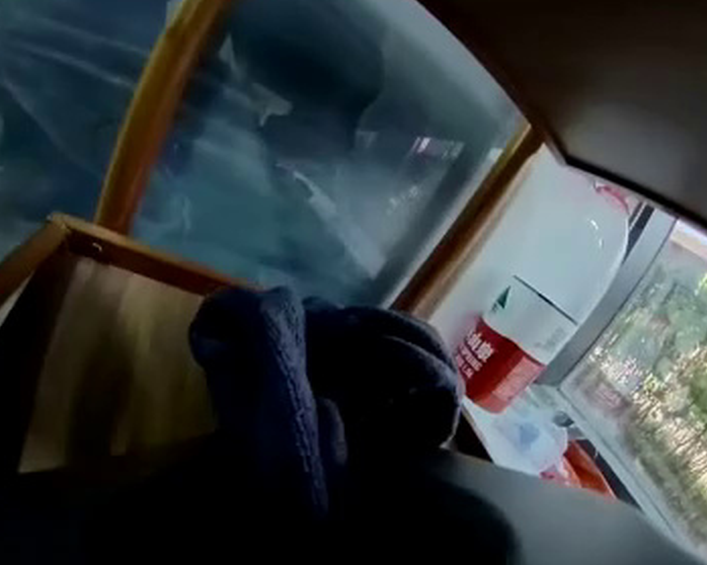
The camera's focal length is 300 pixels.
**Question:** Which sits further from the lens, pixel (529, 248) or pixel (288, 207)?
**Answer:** pixel (529, 248)

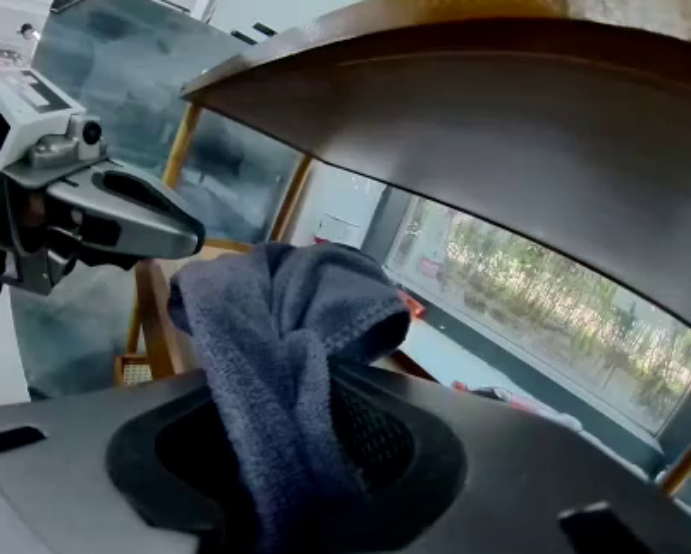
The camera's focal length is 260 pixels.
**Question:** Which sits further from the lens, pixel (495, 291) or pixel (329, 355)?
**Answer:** pixel (495, 291)

